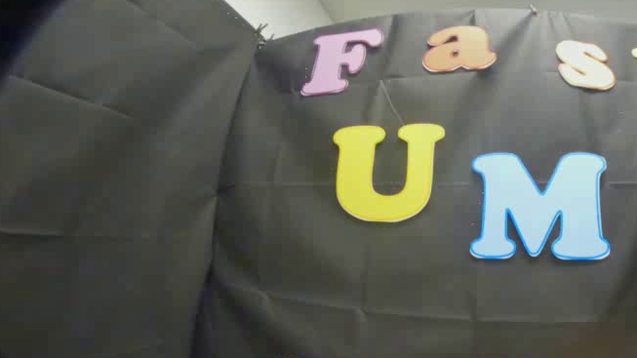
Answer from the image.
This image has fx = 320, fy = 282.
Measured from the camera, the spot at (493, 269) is 426 mm away.
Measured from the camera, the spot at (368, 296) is 509 mm away.
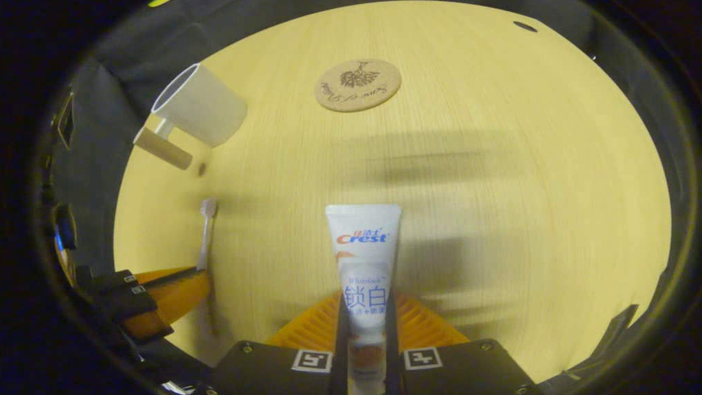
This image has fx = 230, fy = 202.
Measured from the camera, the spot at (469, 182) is 131 mm away.
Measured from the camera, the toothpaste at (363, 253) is 116 mm away.
